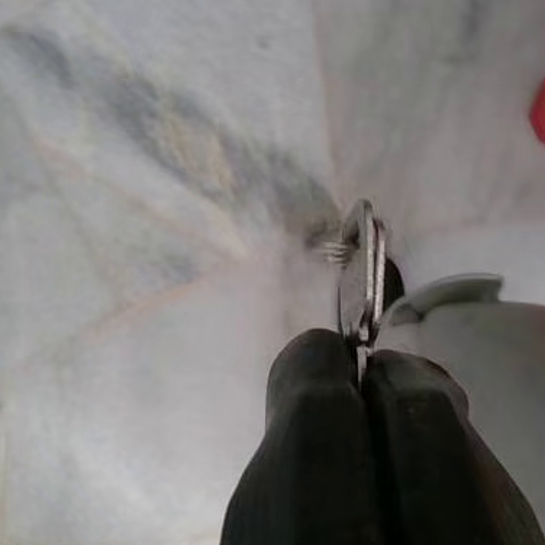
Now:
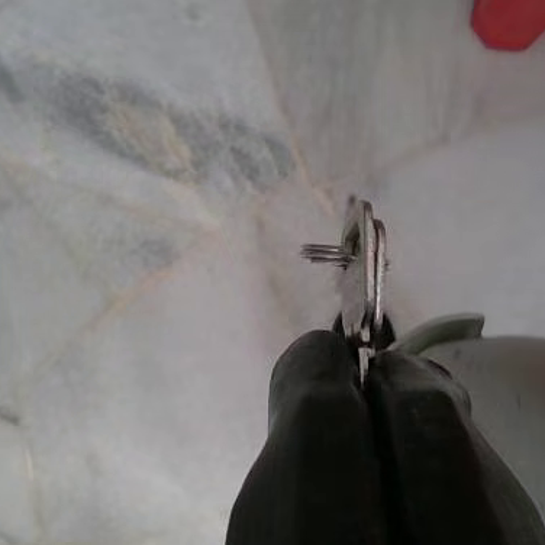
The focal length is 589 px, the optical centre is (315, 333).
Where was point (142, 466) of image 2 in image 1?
[119, 476]
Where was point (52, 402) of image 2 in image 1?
[40, 395]
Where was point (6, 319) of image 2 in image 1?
[9, 303]
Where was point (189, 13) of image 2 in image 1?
[260, 41]
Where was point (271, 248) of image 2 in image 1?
[294, 288]
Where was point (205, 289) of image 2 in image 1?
[219, 314]
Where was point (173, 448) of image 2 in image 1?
[154, 465]
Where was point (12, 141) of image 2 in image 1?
[53, 126]
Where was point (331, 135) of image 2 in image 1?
[374, 191]
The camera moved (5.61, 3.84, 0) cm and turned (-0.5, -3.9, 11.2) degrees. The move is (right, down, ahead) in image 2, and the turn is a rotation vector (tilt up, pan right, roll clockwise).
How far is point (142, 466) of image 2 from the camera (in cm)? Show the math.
Same point in image 1: (119, 476)
Lens distortion: small
With the camera's turn undone = (119, 476) rotated by (0.5, 3.9, -11.2) degrees = (193, 499)
Parallax in x = 193 − 142 = 51 px
Pixels from centre = 193 − 315 = -122 px
Depth = (focal length × move right − pixels from centre × move ahead) / parallax = (589 × 5.61 − (-122) × 0) / 51 = (3304.29 − 0) / 51 = 3304.29 / 51 = 64.8 cm
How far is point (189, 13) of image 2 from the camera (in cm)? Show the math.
Same point in image 1: (260, 41)
Lens distortion: small
With the camera's turn undone = (260, 41) rotated by (0.5, 3.9, -11.2) degrees = (244, 49)
Parallax in x = 244 − 189 = 55 px
Pixels from centre = 244 − 315 = -71 px
Depth = (focal length × move right − pixels from centre × move ahead) / parallax = (589 × 5.61 − (-71) × 0) / 55 = (3304.29 − 0) / 55 = 3304.29 / 55 = 60.1 cm
